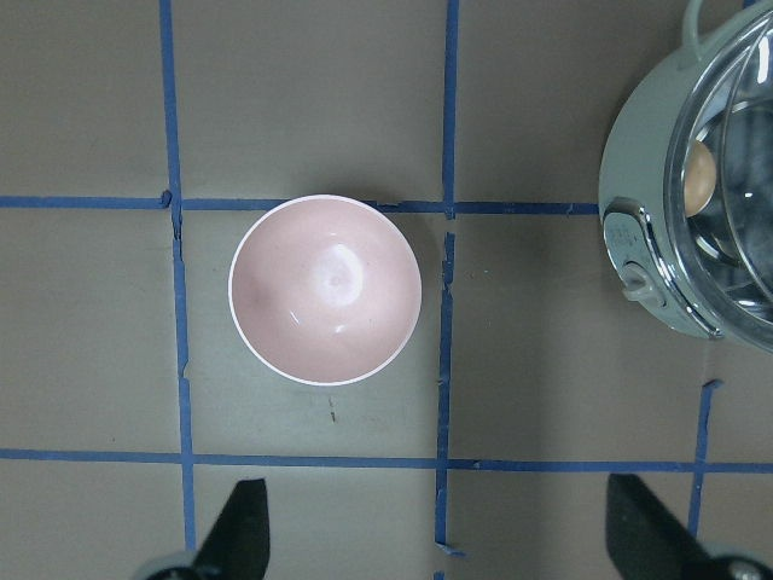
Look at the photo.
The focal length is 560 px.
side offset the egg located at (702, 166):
Right by 21.4 cm.
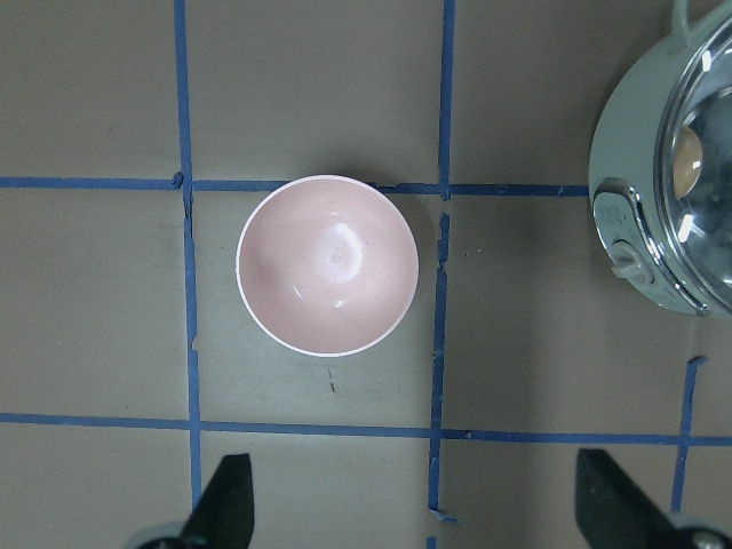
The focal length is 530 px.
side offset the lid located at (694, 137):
Right by 23.5 cm.
